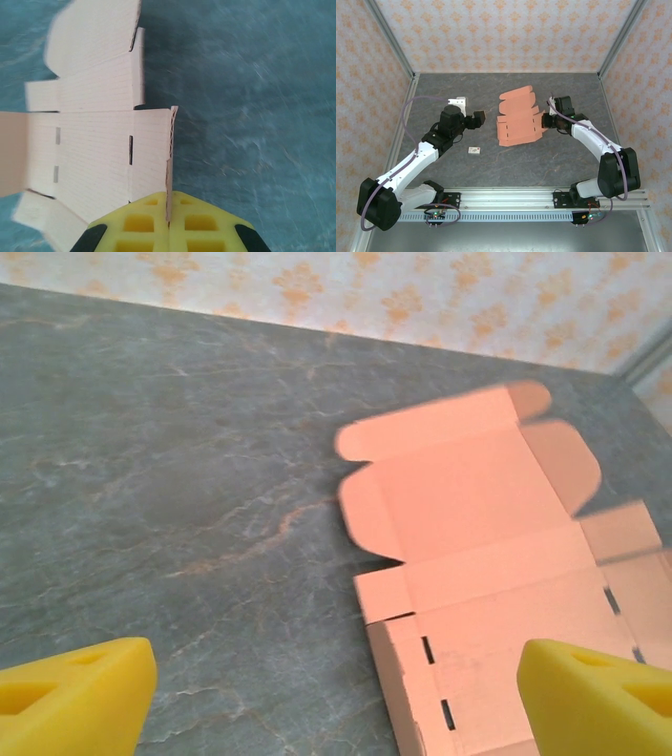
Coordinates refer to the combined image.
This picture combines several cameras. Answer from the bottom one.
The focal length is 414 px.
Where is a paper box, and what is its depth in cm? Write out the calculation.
Location: (495, 556)
Opposite edges: (362, 609), (656, 533)
Span in pixels = √((656 − 362)² + (609 − 533)²) = 304 px
Physical span ≈ 22.6 cm
Depth = focal length × physical span ÷ span in pixels = 414 × 22.6 ÷ 304 = 30.8 cm
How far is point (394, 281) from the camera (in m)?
0.51
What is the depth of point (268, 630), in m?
0.29
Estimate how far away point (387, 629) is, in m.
0.30
